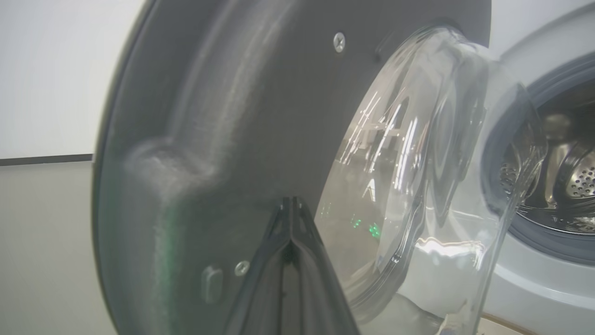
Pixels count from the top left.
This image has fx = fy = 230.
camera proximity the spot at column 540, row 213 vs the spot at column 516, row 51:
the spot at column 516, row 51
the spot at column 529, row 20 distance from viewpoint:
287 millimeters
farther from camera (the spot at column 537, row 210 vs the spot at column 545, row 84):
the spot at column 537, row 210
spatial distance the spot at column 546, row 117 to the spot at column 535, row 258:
261 millimeters
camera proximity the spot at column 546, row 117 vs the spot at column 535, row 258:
the spot at column 546, row 117
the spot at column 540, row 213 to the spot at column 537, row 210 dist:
9 millimeters
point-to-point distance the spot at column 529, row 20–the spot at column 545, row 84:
95 millimeters
